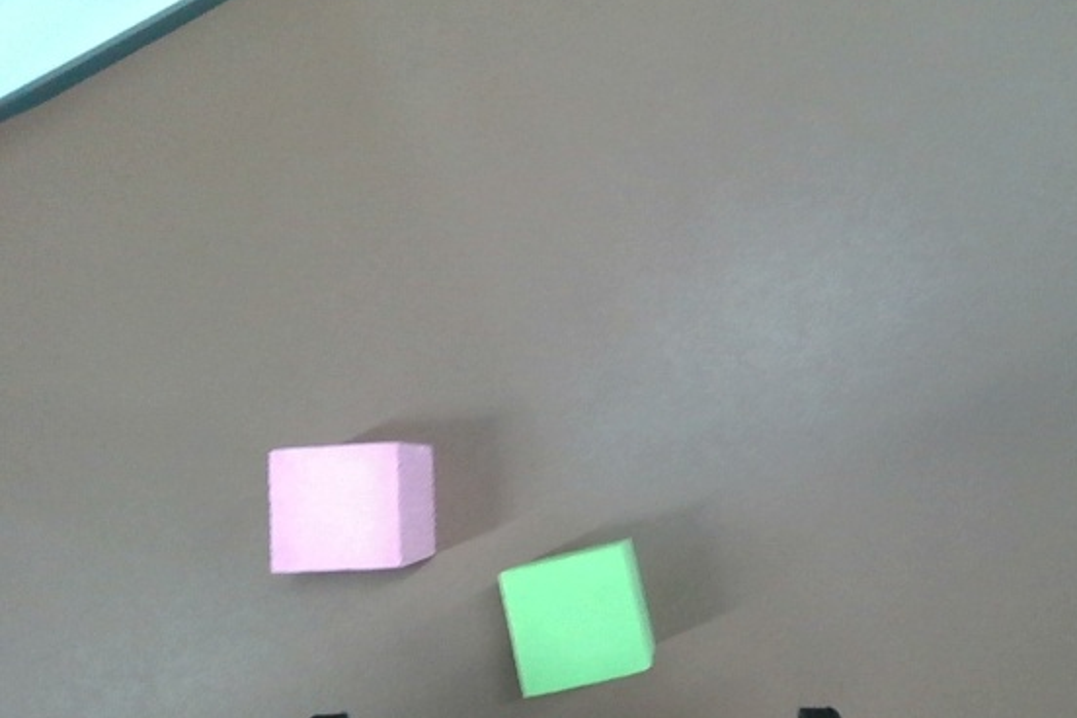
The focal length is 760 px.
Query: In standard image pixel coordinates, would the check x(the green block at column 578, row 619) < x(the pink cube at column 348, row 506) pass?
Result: no
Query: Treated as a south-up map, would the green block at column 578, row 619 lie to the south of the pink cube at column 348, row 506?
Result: no
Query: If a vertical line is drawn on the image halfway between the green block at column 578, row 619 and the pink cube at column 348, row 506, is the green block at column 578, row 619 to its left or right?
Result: right
